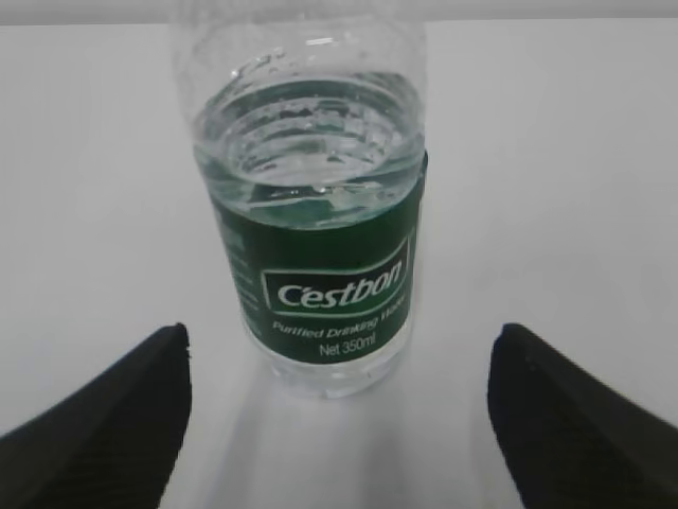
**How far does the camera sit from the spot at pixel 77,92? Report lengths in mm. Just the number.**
339

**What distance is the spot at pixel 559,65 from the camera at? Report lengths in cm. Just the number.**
33.2

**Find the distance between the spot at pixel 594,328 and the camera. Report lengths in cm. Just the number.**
18.8

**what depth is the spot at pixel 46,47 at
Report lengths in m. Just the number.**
0.392

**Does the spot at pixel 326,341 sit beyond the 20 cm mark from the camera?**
no

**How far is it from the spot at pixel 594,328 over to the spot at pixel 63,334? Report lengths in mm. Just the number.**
197

